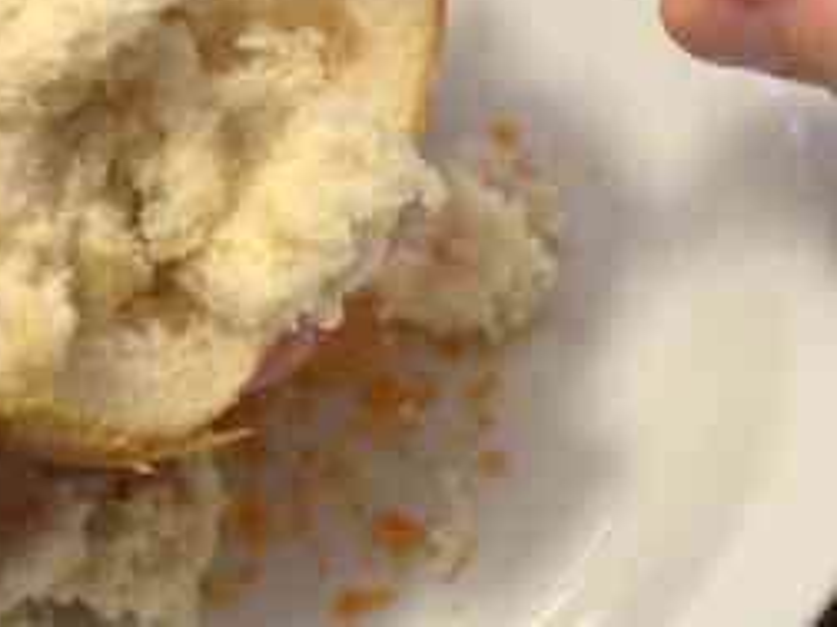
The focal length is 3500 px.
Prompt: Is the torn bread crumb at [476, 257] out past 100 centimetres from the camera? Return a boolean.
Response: False

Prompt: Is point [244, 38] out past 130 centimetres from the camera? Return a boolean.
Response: False

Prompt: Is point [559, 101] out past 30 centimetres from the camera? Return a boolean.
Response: True

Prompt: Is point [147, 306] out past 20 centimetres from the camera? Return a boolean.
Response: True

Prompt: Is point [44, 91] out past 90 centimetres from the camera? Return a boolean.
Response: False

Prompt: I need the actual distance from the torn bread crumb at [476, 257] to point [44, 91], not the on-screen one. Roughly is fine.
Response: 10 centimetres

